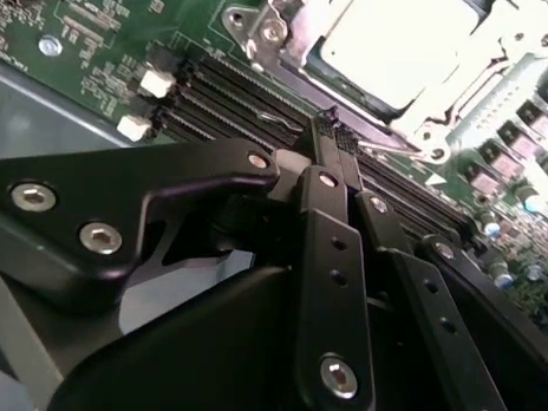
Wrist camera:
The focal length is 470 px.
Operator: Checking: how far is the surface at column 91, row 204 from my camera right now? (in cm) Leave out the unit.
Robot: 8
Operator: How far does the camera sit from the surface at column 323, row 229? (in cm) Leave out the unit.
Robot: 10
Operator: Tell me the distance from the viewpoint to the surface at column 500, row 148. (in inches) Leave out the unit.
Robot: 7
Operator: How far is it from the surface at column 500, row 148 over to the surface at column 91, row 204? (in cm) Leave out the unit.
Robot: 16
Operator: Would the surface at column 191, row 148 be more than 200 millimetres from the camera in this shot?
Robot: Nope
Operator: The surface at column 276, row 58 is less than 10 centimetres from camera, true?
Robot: Nope
